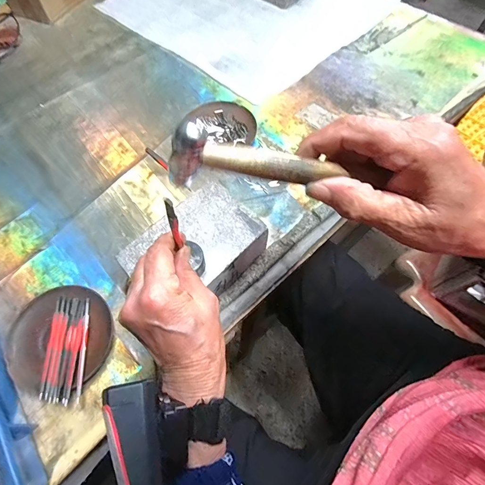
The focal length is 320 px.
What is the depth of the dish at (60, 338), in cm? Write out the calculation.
Edge pixels: (64, 285), (64, 406)
Actual span: about 13.3 cm
Span in pixels = 406 - 285 = 121 px
Distance = focal length * actual span / span in pixels = 320 * 13.3 / 121 = 35.2 cm
